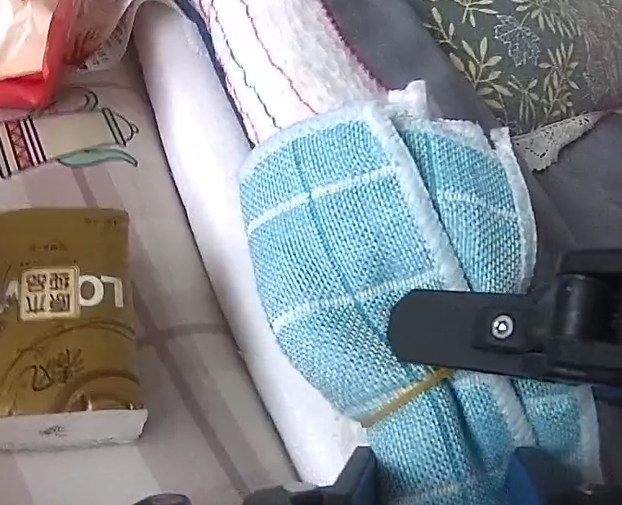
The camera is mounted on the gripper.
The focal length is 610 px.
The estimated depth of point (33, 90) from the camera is 24 cm.
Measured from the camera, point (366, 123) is 15 cm away.
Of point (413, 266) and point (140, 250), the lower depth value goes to point (413, 266).
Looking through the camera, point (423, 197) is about 15 cm away.
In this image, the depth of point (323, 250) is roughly 15 cm.
